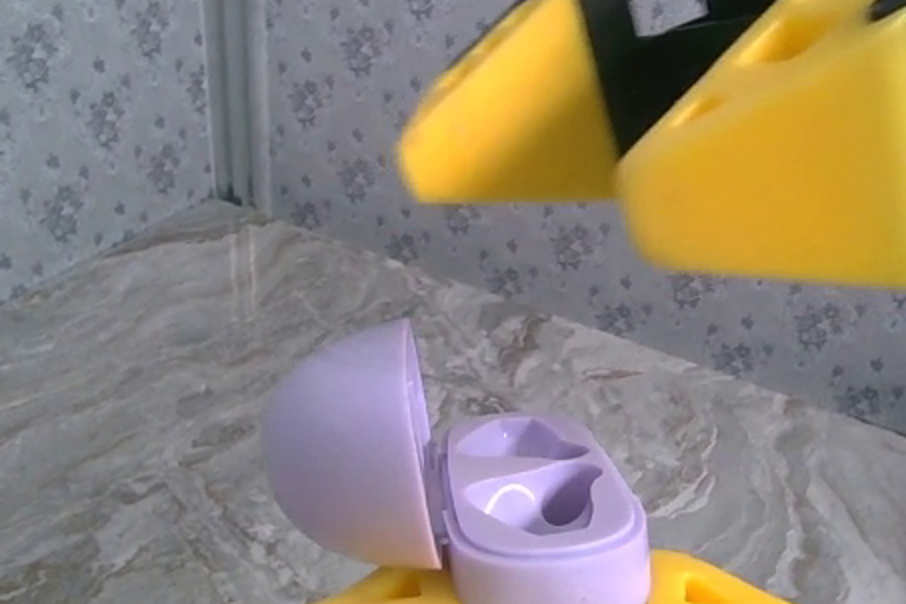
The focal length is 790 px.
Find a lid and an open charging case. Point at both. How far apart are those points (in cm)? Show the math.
Lid: pixel (355, 453), depth ≈ 7.1 cm
Open charging case: pixel (541, 573), depth ≈ 7.1 cm
Gap across the image ≈ 2.0 cm
Depth gap = 7.1 - 7.1 = 0.0 cm
Straight-line distance = √(gap across the image² + depth gap²) = √(2.0² + 0.0²) = 2.0 cm
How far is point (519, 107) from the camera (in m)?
0.190
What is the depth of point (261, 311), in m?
0.633
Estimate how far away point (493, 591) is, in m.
0.072
